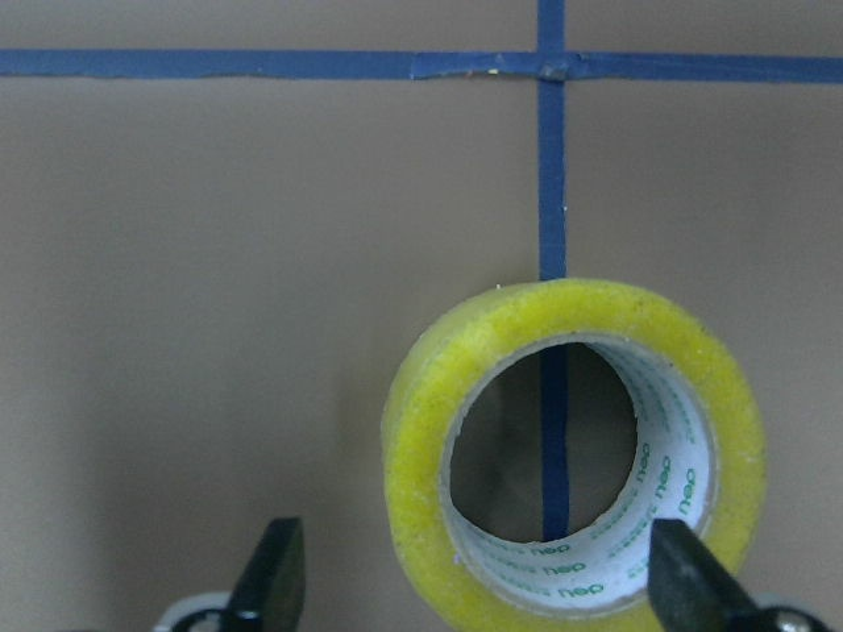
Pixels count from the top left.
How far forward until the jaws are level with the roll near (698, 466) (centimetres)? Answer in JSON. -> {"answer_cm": 2.1}
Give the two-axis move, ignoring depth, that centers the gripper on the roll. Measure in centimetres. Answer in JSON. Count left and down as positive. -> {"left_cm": -6.9, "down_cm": -1.1}
